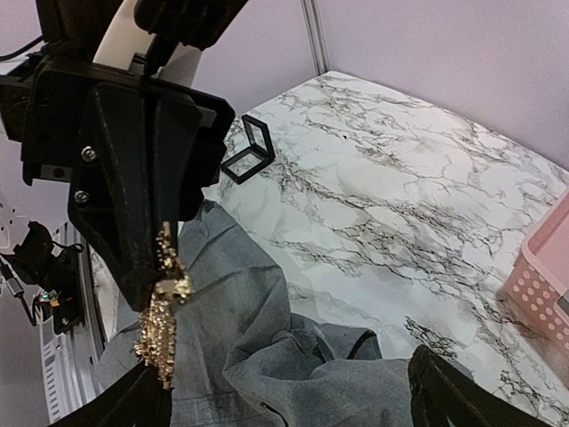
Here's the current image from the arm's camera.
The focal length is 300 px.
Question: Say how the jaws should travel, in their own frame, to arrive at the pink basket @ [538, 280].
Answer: Right by 0.235 m, down by 0.059 m, forward by 0.100 m

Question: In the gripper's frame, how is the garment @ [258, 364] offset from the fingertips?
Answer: Left by 0.018 m, down by 0.072 m, forward by 0.055 m

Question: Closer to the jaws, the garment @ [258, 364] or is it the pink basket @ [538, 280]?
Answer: The garment

